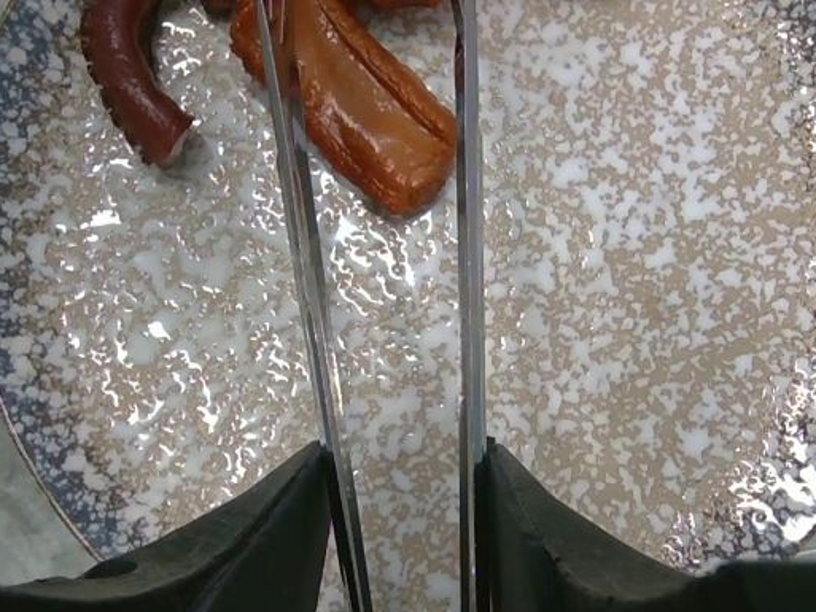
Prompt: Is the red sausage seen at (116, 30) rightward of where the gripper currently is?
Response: no

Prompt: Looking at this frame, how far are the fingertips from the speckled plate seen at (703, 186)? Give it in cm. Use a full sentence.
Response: The speckled plate seen at (703, 186) is located 12.9 centimetres from the end effector's fingertips.

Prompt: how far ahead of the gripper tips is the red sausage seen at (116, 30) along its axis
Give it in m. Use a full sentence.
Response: To be level with the red sausage seen at (116, 30), the gripper must still advance 0.094 metres.

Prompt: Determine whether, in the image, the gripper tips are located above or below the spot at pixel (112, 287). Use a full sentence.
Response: In the image, the gripper tips are below the spot at pixel (112, 287).

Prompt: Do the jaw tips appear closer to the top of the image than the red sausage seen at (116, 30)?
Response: No.

